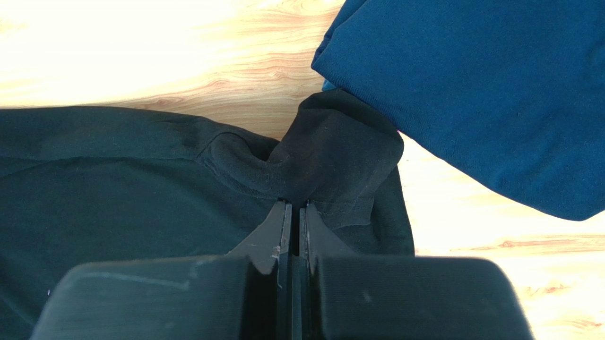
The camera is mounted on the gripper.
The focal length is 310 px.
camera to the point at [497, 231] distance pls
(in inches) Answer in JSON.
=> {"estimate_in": 12.0}
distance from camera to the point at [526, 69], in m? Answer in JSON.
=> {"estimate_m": 0.194}
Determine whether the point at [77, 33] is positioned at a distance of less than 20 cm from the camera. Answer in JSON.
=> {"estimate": false}
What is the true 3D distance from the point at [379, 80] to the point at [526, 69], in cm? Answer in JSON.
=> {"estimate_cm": 9.3}
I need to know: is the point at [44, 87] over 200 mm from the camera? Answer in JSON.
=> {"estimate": true}
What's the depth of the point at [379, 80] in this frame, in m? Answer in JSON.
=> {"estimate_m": 0.209}
